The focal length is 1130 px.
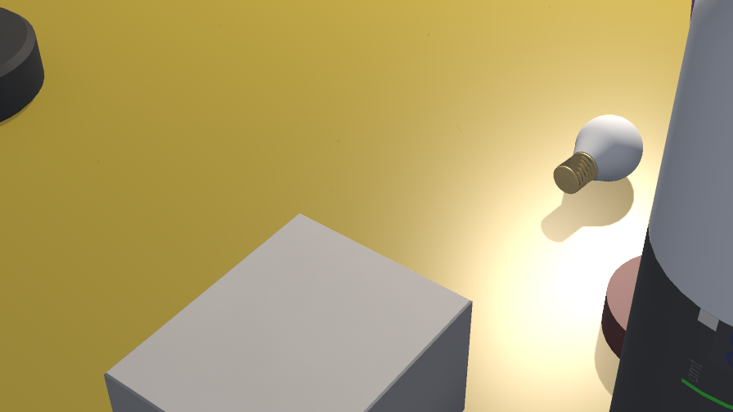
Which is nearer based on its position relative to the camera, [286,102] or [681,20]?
[286,102]

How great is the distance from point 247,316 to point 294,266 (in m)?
0.033

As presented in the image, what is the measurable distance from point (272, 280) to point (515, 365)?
0.127 meters

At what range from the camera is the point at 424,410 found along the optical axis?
45.5 centimetres

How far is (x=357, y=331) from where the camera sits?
438 mm

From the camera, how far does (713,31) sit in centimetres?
29.0

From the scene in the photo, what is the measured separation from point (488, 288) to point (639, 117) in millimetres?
172

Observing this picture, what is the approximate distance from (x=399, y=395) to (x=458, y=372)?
50 mm

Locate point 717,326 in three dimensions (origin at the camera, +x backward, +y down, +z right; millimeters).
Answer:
(-325, 35, 101)

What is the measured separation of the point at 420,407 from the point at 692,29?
8.12 inches

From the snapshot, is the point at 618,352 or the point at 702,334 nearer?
the point at 702,334

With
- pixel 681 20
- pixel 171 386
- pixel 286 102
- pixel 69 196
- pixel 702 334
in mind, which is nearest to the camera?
pixel 702 334

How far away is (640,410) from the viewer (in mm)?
375

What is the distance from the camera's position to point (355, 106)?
2.195ft

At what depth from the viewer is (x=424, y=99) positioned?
0.674m

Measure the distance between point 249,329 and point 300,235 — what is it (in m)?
0.057

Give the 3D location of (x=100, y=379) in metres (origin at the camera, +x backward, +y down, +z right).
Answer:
(-0.510, 0.079, -0.120)

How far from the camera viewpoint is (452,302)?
0.449m

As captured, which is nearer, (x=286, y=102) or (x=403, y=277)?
(x=403, y=277)

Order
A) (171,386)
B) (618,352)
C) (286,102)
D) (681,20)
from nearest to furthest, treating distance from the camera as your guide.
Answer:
(171,386) → (618,352) → (286,102) → (681,20)

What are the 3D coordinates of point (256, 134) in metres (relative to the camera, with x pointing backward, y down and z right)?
(-0.649, -0.041, -0.063)

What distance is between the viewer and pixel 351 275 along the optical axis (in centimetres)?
46.2

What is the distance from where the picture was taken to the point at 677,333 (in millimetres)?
341
